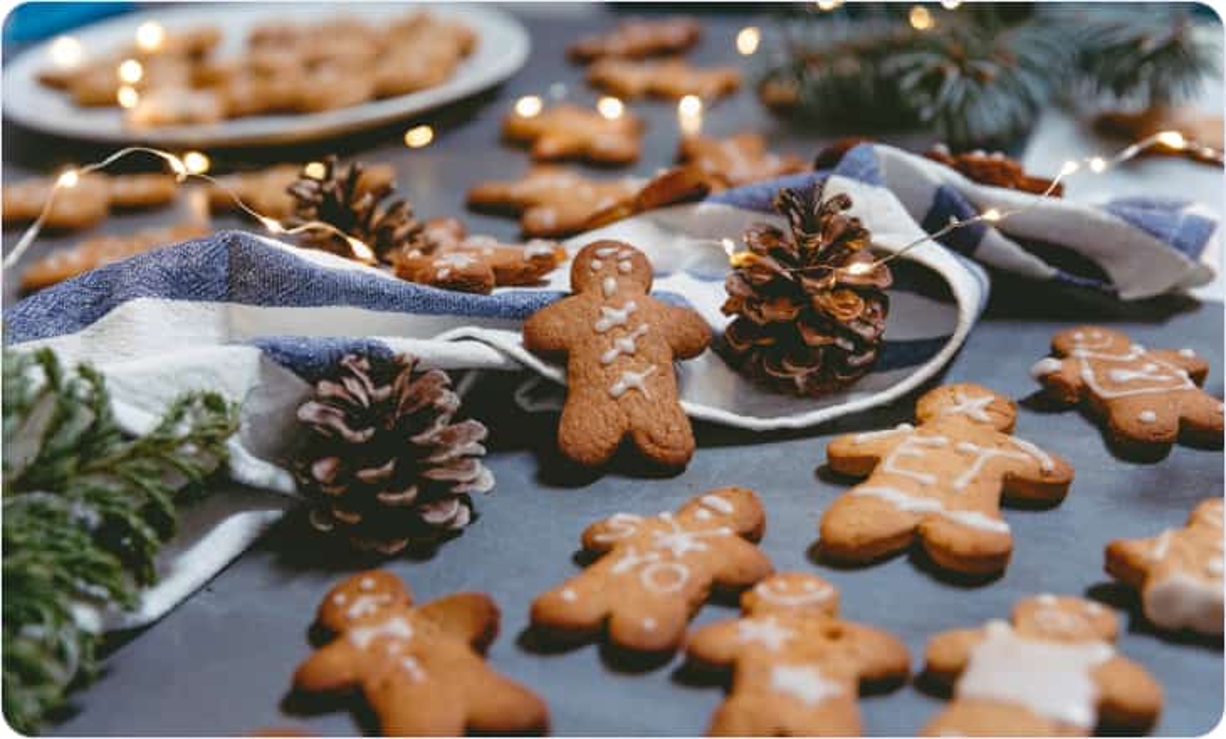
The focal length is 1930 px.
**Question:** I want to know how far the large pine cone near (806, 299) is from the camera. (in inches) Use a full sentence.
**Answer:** Along the camera's viewing axis, the large pine cone near (806, 299) is 27.6 in out.

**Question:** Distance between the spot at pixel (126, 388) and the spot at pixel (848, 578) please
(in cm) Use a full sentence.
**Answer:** Measured point to point, the spot at pixel (126, 388) and the spot at pixel (848, 578) are 24.6 cm apart.

